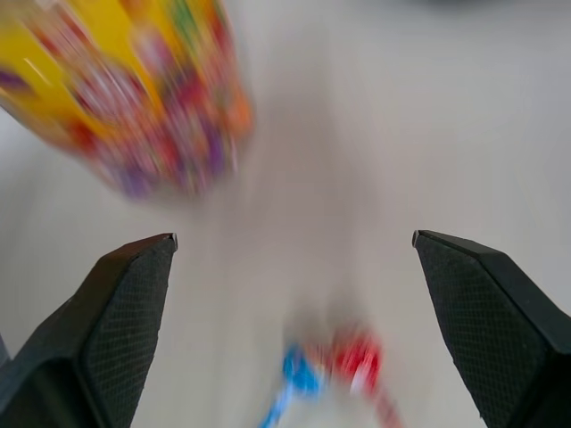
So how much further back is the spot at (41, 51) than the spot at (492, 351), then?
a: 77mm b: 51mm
a
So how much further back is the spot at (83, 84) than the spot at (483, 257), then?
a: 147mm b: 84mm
b
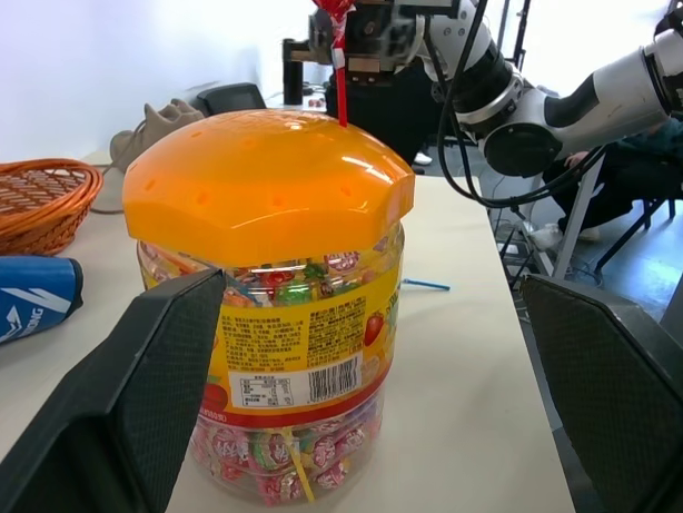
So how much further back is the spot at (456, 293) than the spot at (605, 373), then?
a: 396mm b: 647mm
a
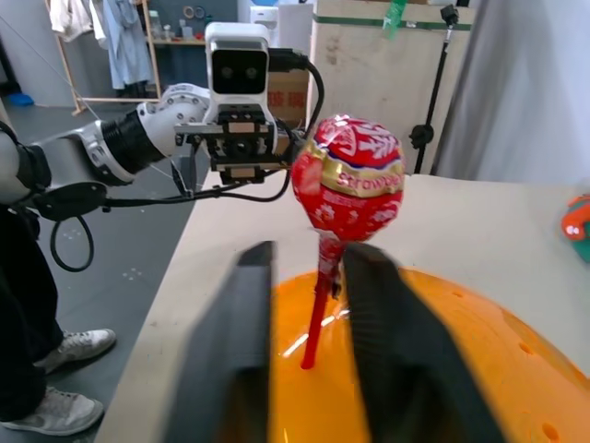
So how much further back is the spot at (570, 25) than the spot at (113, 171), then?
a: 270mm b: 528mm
b
